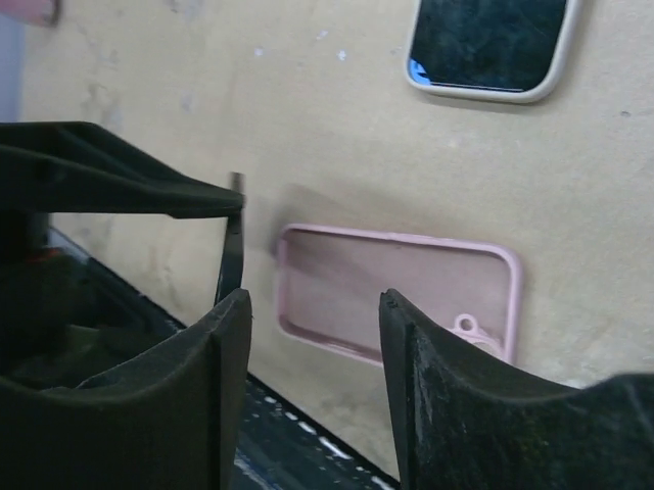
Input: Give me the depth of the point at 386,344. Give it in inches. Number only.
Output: 5.1
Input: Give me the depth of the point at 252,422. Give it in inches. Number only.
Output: 13.0
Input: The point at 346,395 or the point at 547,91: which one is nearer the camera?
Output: point at 547,91
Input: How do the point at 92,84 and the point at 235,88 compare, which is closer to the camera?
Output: point at 235,88
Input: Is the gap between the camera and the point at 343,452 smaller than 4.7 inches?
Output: No.
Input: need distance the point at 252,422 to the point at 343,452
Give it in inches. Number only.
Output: 3.2
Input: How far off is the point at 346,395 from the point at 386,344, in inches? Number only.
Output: 6.5
